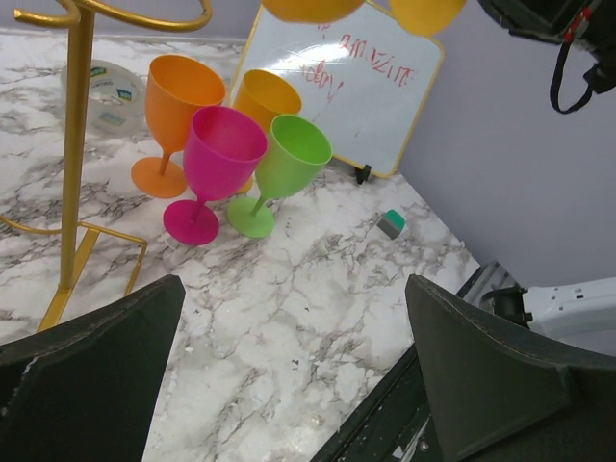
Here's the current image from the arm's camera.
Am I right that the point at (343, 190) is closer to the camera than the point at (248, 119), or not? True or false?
False.
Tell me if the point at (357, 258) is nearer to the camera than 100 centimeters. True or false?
True.
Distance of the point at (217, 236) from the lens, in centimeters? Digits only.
52.3
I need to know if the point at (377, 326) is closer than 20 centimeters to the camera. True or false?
False.
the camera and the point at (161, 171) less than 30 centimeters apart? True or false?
False.
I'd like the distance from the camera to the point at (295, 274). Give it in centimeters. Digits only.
55.3
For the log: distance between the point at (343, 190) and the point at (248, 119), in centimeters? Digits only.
32.8
